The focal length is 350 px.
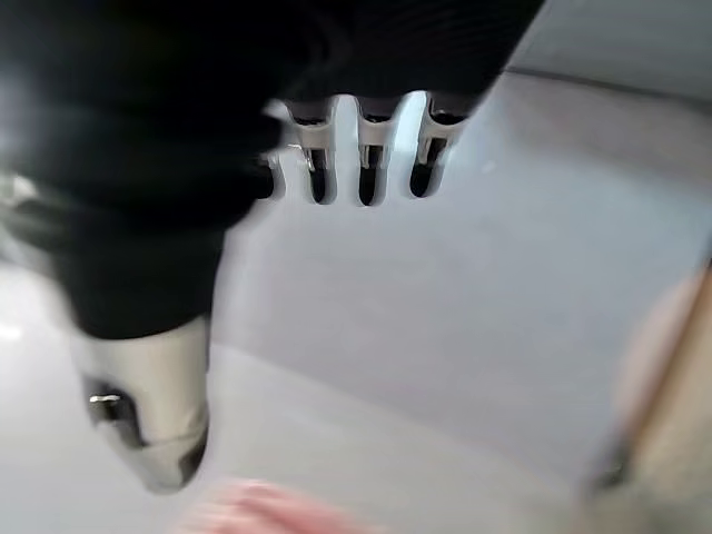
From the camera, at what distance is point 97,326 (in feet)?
0.201

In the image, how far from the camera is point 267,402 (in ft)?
2.933

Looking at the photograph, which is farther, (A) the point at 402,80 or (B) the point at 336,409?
(B) the point at 336,409

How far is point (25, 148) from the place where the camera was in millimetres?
41

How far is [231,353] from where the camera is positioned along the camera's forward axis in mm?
1004

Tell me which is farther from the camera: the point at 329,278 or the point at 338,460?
the point at 329,278

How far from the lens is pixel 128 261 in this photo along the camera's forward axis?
2.04 inches

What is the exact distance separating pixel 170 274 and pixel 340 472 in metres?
0.847

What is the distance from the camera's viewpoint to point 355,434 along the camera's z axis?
89.2 centimetres

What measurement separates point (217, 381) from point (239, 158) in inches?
36.86

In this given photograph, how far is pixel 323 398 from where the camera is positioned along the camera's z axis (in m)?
0.961

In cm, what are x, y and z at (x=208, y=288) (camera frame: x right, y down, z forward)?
(-2.8, 0.1, 7.5)

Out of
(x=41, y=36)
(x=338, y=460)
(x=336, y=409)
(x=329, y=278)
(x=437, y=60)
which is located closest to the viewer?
(x=41, y=36)

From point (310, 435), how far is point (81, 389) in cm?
52.4

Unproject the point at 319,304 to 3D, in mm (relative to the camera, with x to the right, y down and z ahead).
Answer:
(-61, 62, 1099)

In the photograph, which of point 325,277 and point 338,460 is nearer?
point 338,460

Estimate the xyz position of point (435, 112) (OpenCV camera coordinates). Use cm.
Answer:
(2.8, -5.0, 10.3)

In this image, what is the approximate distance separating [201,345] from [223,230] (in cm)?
3.6

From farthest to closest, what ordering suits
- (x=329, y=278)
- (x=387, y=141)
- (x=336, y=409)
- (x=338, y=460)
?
(x=329, y=278) → (x=336, y=409) → (x=338, y=460) → (x=387, y=141)

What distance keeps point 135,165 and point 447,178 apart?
1.068 meters

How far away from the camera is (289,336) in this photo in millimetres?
1117

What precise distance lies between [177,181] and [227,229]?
0.014 metres

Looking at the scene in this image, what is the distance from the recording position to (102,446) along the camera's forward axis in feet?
2.279
